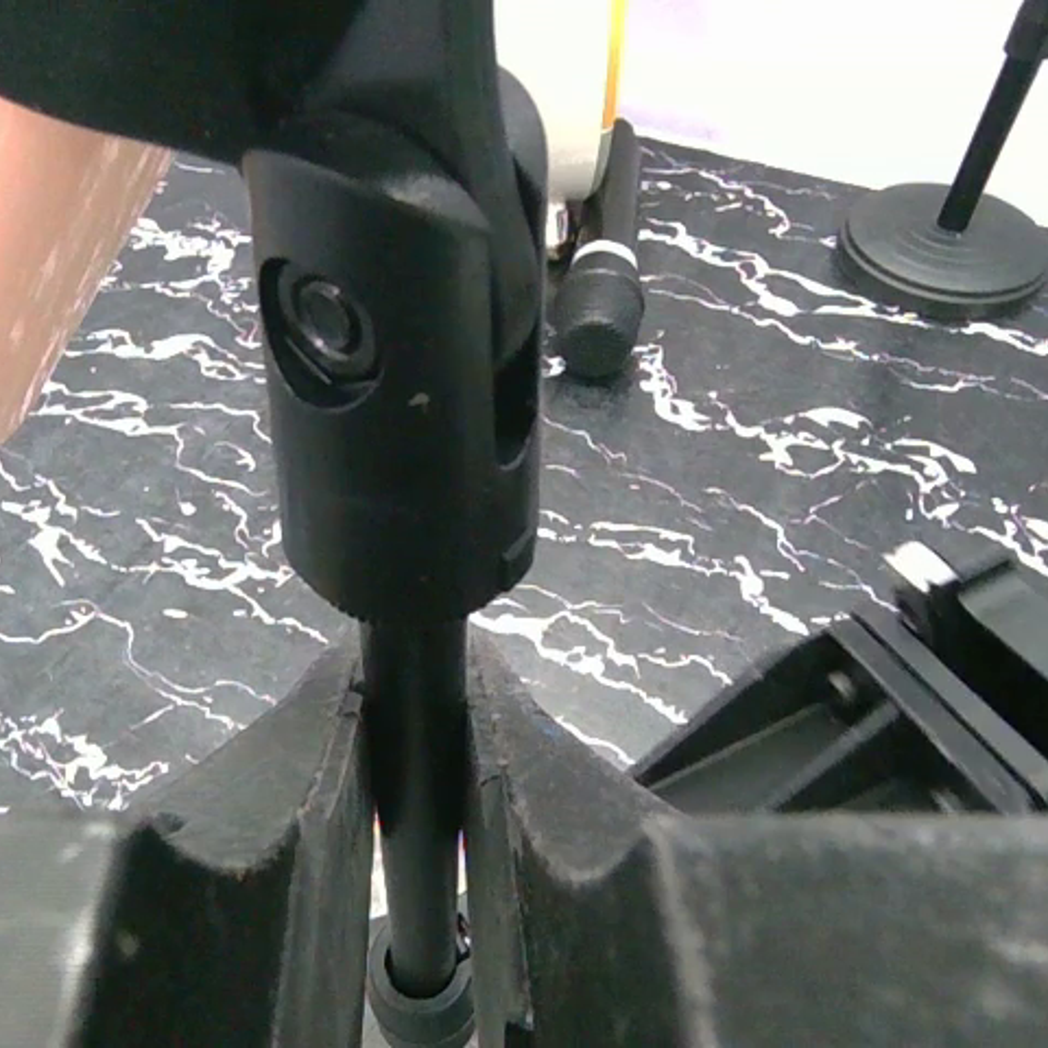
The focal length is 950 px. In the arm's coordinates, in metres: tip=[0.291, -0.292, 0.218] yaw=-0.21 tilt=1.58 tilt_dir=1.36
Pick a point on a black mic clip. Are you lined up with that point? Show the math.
Black mic clip: at (398, 372)
Where the gripper would land if it went straight down: (448, 997)
Offset right in the picture ~ 0.002 m
Offset up in the picture ~ -0.024 m (measured parallel to the ground, though from here the point appears above the landing spot)
Picture right, in the arm's axes = (cos(yaw), sin(yaw)) = (cos(-0.21), sin(-0.21)) = (0.978, -0.208)
Picture up, in the arm's axes = (-sin(yaw), cos(yaw)) = (0.208, 0.978)
Move = offset right * picture right + offset up * picture up = 0.002 * (0.978, -0.208) + (-0.024) * (0.208, 0.978) = (-0.003, -0.024) m
Target = tip + move = (0.291, -0.292) + (-0.003, -0.024) = (0.288, -0.316) m
Distance to move = sqrt((-0.003)**2 + (-0.024)**2) = 0.024 m
Lined up (within 0.02 m)? 0.024 >= 0.02, so no
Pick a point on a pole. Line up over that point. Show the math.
Pole: at (420, 798)
Where the gripper would land if it went straight down: (448, 997)
Offset right in the picture ~ 0.001 m
Offset up in the picture ~ -0.035 m (measured parallel to the ground, though from here the point appears above the landing spot)
Picture right, in the arm's axes = (cos(yaw), sin(yaw)) = (cos(-0.21), sin(-0.21)) = (0.978, -0.208)
Picture up, in the arm's axes = (-sin(yaw), cos(yaw)) = (0.208, 0.978)
Move = offset right * picture right + offset up * picture up = 0.001 * (0.978, -0.208) + (-0.035) * (0.208, 0.978) = (-0.006, -0.034) m
Target = tip + move = (0.291, -0.292) + (-0.006, -0.034) = (0.285, -0.326) m
Distance to move = sqrt((-0.006)**2 + (-0.034)**2) = 0.035 m
Already lined up (within 0.02 m)? 0.035 >= 0.02, so no
